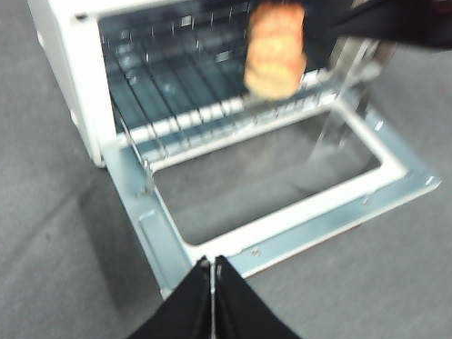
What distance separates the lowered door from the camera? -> 14.1 inches.
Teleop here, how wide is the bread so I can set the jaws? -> 2.1 inches.
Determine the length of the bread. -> 3.5 inches.
